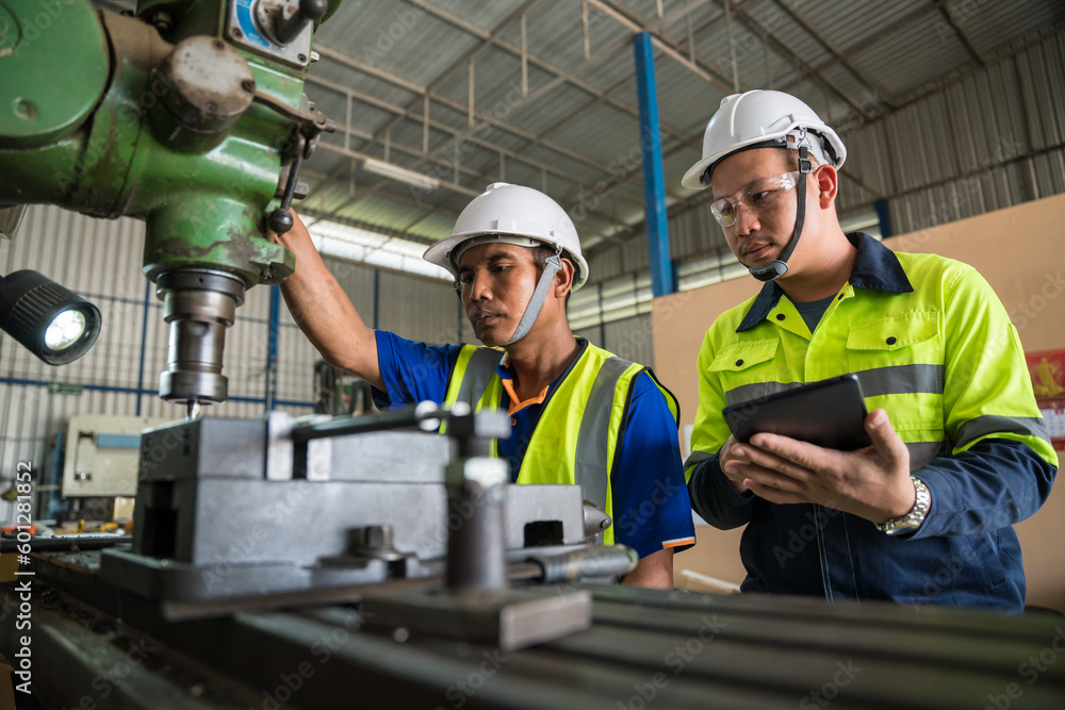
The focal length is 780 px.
The picture puts the white hard hat @ column 510, row 227 at a depth of 1.54 m.
The camera sees the point at column 934, row 442 at a depth of 1.14 m.
The distance between the camera and the metal workpiece block @ column 311, row 519 comes out to 0.74 m.
Comparing how far the blue work shirt @ column 636, row 458 and the point at column 781, row 441 are from the camera, the farther is the blue work shirt @ column 636, row 458.
